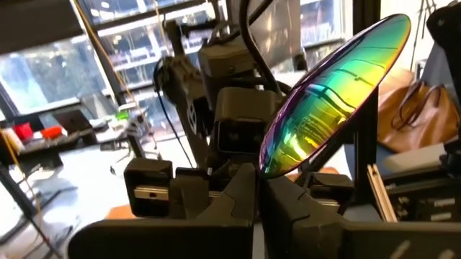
The iridescent spoon is approximately 0.8 inches in width.
The real-world length of the iridescent spoon comes to approximately 2.8 inches.
